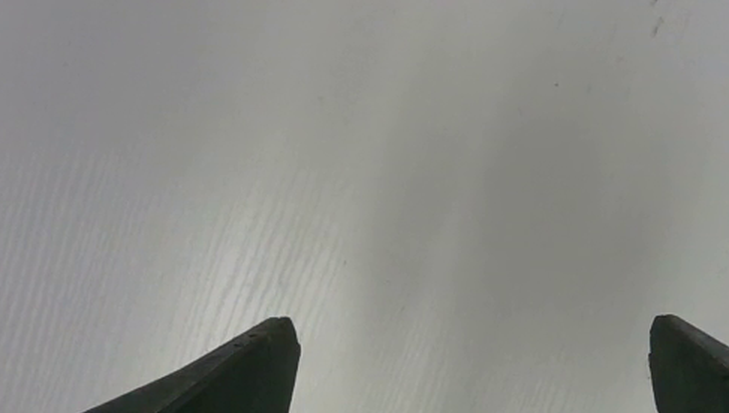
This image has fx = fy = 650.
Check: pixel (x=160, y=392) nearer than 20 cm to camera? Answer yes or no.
yes
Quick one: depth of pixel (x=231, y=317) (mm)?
That's 325 mm.
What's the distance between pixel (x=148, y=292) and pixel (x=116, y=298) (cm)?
approx 1.5 cm
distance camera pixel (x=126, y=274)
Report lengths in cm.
Roughly 32.7 cm.
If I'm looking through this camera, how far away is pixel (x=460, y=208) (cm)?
32.4 cm or so.
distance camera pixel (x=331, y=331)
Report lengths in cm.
I'd say 32.3 cm.
